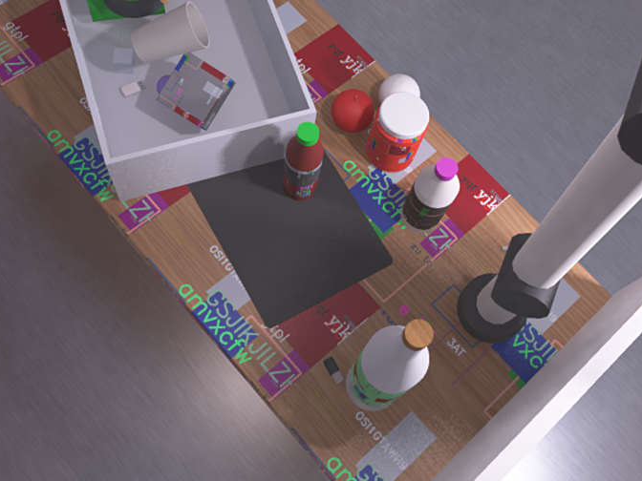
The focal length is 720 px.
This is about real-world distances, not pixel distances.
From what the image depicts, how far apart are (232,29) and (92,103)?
0.314 m

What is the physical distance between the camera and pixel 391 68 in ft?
6.872

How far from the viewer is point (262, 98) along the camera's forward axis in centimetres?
116.5

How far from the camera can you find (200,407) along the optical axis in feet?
5.564

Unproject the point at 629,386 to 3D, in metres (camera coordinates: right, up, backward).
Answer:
(0.790, -0.376, -1.812)

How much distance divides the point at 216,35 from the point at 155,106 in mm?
167

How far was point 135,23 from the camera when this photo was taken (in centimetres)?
119.3

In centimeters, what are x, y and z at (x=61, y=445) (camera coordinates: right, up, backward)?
(-58.5, -46.3, -163.8)

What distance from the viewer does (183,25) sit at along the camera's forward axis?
1015 mm

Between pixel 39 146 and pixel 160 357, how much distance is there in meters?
0.653

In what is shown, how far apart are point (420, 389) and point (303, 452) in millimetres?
741

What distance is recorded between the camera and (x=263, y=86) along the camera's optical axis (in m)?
1.173

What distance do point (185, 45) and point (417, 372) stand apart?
57.0 cm

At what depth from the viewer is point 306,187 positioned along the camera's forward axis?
41.95 inches

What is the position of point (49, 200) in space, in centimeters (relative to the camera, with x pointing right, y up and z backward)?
(-69.0, 10.1, -184.6)

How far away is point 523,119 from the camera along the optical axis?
2.075m

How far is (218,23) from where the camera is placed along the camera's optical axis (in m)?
1.209

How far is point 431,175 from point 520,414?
0.339m
